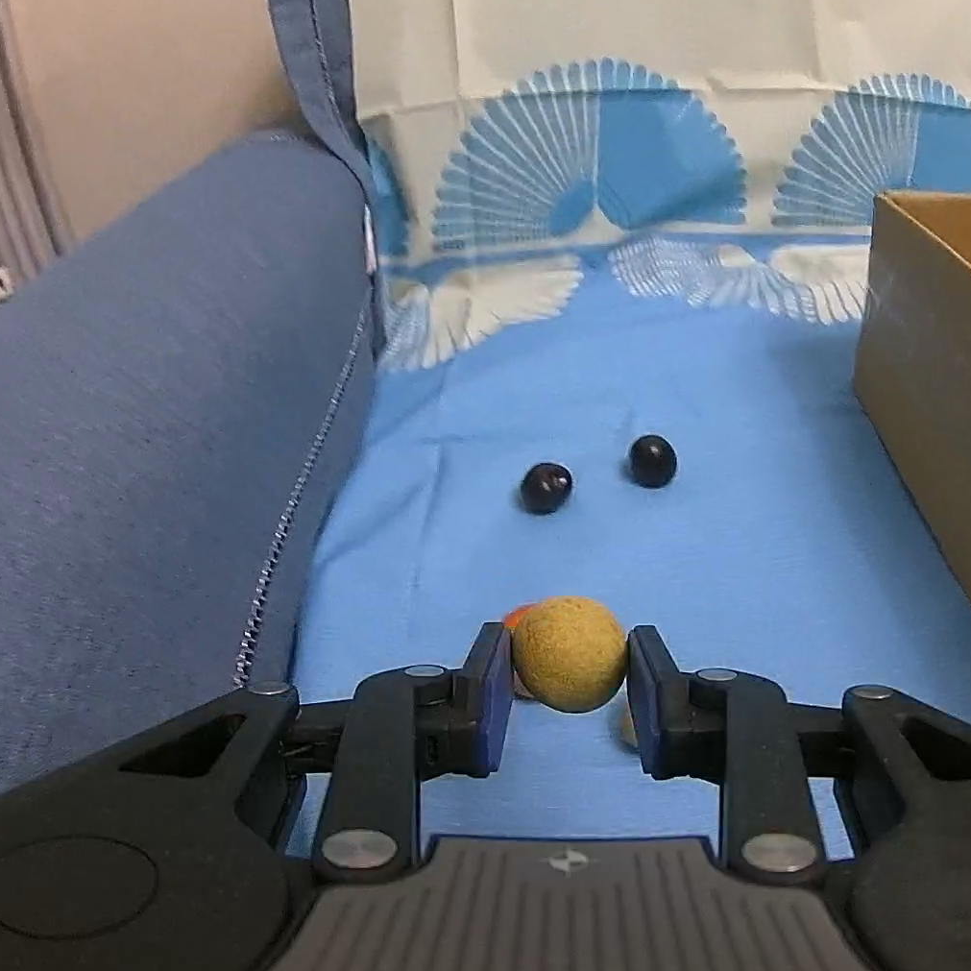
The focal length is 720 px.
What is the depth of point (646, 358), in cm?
48.0
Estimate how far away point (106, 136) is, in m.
0.68
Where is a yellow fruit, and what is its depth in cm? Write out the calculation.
Pixel: (570, 643)
Endpoints: (569, 596), (569, 711)
Span in pixels = 711 − 596 = 115 px
Real span ≈ 2.3 cm
Depth = focal length × real span ÷ span in pixels = 720 × 2.3 ÷ 115 = 14.4 cm
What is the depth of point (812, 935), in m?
0.05
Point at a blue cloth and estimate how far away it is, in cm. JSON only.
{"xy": [57, 583], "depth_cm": 17.1}
